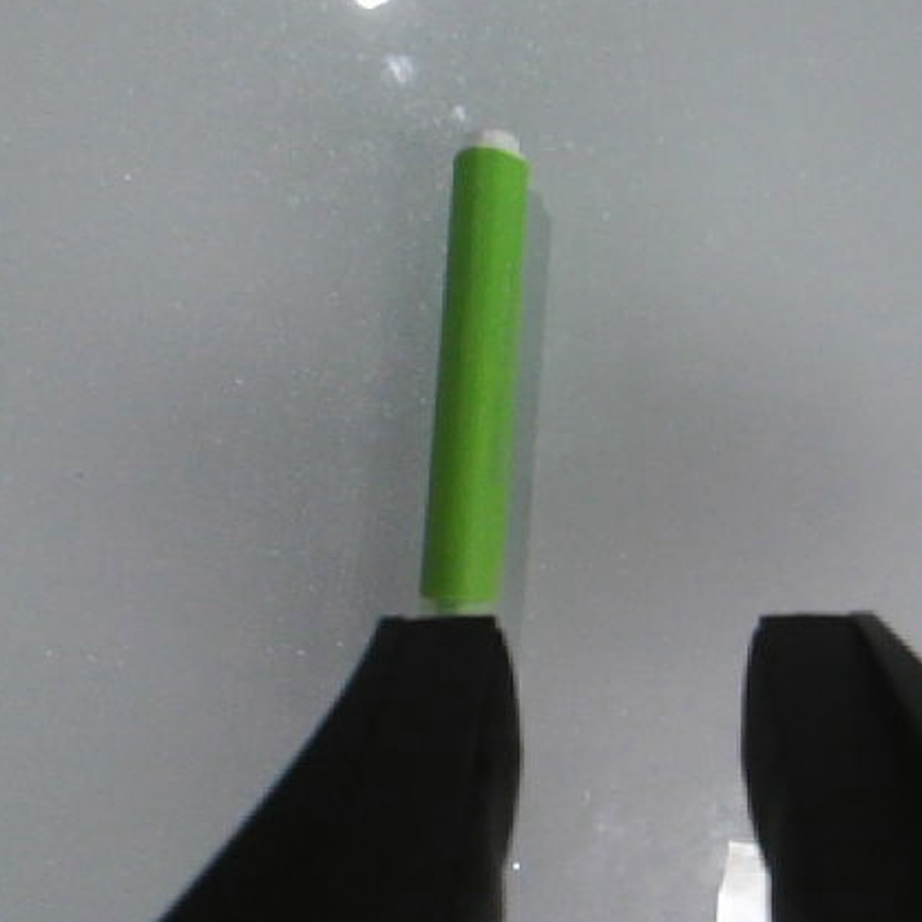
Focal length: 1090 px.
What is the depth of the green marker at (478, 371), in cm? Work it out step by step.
Real size ≈ 1.6 cm
Edge pixels: (438, 368), (515, 374)
Size in the image = √((515 - 438)² + (374 - 368)²) = 77 px
Distance from the camera = focal length · real size / size in the image = 1090 · 1.6 / 77 = 22.6 cm
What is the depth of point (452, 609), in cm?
22.8
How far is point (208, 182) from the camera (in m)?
0.24
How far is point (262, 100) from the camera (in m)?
0.25
